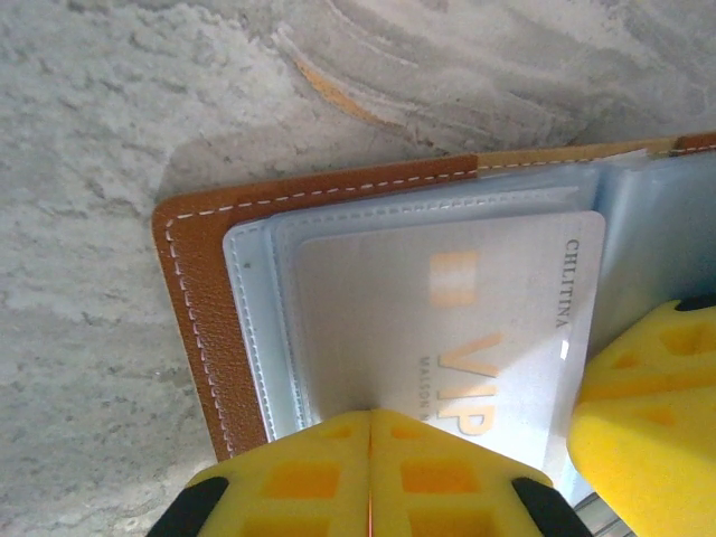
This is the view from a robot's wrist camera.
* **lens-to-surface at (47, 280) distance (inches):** 2.5
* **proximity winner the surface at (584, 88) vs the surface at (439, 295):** surface at (439, 295)
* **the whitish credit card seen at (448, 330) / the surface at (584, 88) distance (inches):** 2.6
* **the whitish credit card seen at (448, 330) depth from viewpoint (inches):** 3.3
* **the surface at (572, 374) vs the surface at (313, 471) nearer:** surface at (313, 471)
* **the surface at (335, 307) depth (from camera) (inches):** 3.0
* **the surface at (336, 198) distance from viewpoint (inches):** 3.0
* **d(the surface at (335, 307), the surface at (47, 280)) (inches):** 1.7
